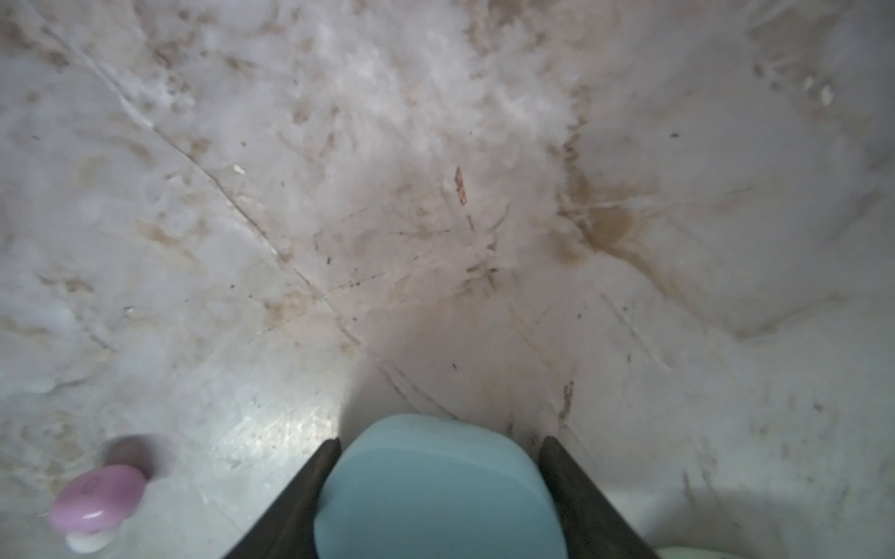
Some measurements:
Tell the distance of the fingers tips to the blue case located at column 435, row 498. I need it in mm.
22
